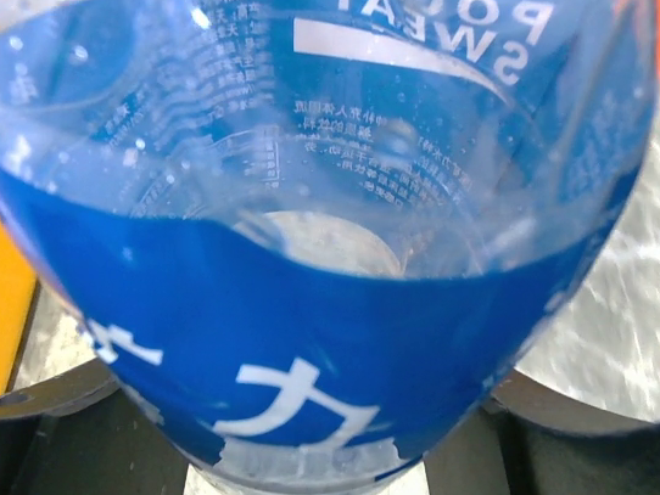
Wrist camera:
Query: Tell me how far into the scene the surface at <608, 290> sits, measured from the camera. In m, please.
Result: Roughly 0.251 meters.
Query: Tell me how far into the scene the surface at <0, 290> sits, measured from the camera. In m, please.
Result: Roughly 0.303 meters.
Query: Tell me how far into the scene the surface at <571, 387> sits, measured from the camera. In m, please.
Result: Roughly 0.246 meters.
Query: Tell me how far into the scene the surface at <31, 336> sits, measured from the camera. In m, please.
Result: Roughly 0.335 meters.
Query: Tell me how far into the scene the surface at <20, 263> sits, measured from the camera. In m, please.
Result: Roughly 0.315 meters.
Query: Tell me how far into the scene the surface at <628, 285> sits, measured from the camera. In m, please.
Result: Roughly 0.249 meters.
